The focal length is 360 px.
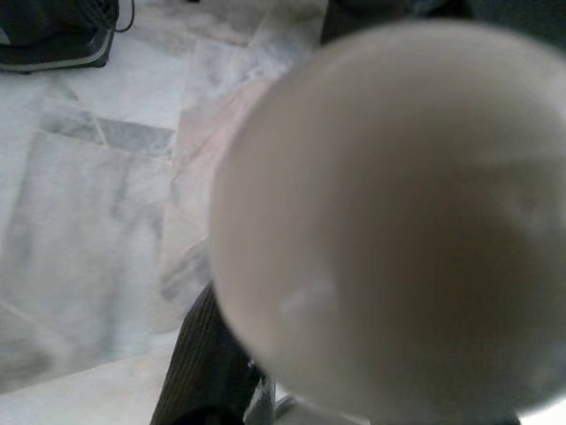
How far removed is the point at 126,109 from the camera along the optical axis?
864 millimetres

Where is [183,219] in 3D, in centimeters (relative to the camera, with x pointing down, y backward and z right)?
(1.5, -80.0, -22.6)

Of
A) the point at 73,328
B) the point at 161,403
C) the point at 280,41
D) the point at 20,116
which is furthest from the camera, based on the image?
the point at 280,41

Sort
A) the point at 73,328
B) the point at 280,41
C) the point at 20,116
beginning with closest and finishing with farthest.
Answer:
1. the point at 73,328
2. the point at 20,116
3. the point at 280,41

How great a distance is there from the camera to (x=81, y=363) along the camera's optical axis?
66.5 cm

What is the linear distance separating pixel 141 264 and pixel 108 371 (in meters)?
0.208

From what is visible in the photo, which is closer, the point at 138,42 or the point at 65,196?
the point at 65,196

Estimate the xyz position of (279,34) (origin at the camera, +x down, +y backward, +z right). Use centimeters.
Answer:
(-50.1, -100.7, -1.5)

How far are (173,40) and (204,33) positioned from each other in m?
0.086

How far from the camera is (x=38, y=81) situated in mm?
853

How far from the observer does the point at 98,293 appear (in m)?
0.712

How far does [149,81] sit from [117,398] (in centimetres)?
71.6

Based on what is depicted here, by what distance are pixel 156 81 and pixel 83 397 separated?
0.714 meters

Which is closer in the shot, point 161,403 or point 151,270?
point 161,403

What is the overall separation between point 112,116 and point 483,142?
2.985 ft

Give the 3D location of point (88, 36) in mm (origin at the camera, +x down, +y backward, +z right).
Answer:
(-398, -805, -444)

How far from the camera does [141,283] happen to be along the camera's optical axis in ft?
2.411

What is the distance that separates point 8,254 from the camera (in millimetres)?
708

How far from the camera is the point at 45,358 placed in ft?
2.157

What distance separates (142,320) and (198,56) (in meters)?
0.671

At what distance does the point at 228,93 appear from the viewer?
921 mm

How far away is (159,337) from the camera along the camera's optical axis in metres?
0.705

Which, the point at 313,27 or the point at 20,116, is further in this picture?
the point at 313,27
